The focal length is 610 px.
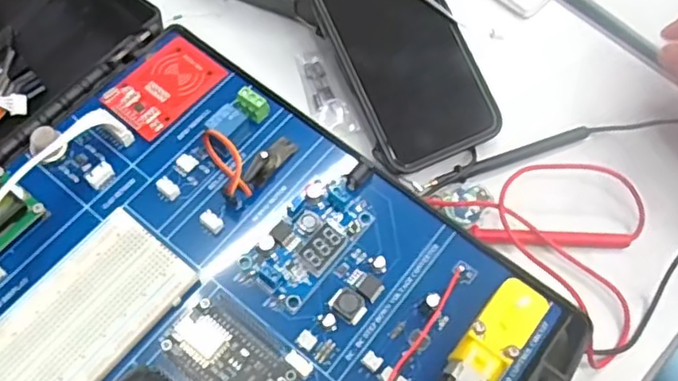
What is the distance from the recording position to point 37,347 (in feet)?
0.890

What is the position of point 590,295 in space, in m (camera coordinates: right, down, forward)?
(0.141, 0.059, 0.353)

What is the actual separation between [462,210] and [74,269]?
0.215 metres

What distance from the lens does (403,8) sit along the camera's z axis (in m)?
0.377

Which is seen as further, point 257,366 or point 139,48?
point 139,48

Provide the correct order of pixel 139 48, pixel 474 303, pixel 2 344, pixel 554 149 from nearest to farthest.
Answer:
pixel 2 344 → pixel 474 303 → pixel 139 48 → pixel 554 149

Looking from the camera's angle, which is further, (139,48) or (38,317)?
(139,48)

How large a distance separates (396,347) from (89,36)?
10.41 inches

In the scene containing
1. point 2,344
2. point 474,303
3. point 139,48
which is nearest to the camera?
point 2,344

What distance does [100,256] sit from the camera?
29.2cm

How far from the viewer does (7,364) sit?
26.7 cm

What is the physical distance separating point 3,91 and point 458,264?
0.916ft

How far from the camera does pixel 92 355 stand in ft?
0.888

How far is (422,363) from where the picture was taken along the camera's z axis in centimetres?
29.2

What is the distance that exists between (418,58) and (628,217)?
0.156m

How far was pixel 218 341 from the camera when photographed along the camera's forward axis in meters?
0.275

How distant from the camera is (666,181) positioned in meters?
0.384

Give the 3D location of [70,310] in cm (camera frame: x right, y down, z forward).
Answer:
(-12.5, 5.6, 27.9)

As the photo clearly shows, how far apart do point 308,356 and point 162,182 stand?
0.117 meters

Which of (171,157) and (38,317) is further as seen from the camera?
(171,157)

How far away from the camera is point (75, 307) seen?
0.280 meters

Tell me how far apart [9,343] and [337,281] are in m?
0.155

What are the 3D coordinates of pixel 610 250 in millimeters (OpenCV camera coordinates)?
(155, 34, 358)
